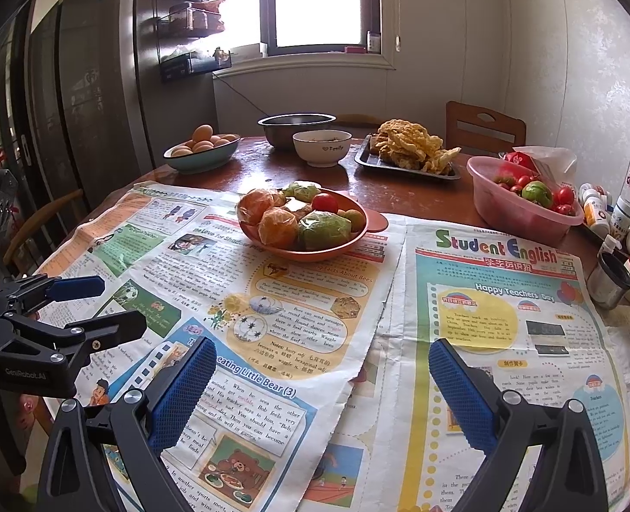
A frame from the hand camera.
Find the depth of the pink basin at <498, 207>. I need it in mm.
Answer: 289 millimetres or so.
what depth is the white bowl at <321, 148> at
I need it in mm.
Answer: The camera is 449 millimetres from the white bowl at <321, 148>.
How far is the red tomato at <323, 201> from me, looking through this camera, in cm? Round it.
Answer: It's 28 centimetres away.
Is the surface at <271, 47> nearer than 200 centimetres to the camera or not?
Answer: Yes.
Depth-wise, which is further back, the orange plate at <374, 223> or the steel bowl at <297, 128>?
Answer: The steel bowl is the farther one.
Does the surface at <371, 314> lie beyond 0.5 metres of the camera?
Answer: No.
